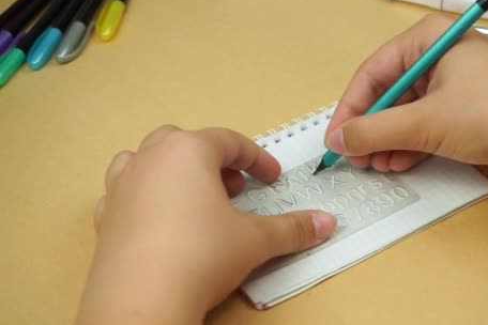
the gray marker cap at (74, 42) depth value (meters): 0.646
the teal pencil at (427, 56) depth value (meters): 0.538
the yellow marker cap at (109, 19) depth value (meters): 0.662
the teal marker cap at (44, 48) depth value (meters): 0.640
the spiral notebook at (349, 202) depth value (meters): 0.537
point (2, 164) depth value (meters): 0.573
